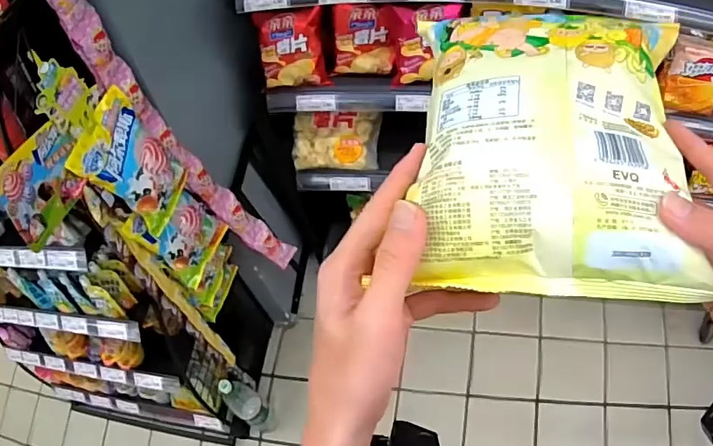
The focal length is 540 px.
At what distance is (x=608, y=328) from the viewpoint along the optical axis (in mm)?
1500

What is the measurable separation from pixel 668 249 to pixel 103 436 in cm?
184.8

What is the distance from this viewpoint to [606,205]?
241 mm

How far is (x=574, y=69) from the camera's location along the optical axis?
27.6 centimetres

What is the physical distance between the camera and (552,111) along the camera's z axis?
264 mm

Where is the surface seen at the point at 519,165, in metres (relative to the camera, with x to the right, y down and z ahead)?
(0.079, -0.030, 0.259)

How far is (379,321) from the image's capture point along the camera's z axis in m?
0.260

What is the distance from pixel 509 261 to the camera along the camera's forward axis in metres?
0.263

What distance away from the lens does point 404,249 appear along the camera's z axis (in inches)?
10.37

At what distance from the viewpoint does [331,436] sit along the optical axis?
0.274 metres

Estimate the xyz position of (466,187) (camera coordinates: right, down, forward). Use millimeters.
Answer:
(54, -18, 265)

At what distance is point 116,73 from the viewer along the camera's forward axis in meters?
0.883

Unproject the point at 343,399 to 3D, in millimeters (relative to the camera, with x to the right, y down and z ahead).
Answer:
(-8, 89, 266)
